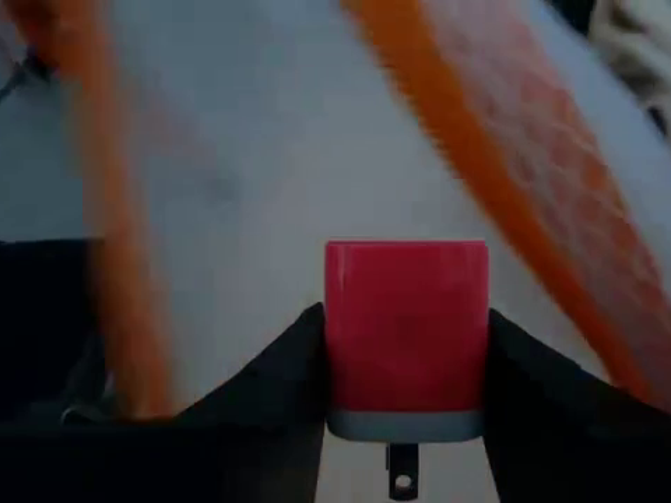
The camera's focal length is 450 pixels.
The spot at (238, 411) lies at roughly 2.4in from the camera.
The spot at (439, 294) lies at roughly 3.4in from the camera.
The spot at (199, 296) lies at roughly 12.7in from the camera.
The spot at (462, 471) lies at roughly 9.1in from the camera.
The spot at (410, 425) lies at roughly 3.4in from the camera.
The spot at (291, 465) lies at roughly 2.5in from the camera.
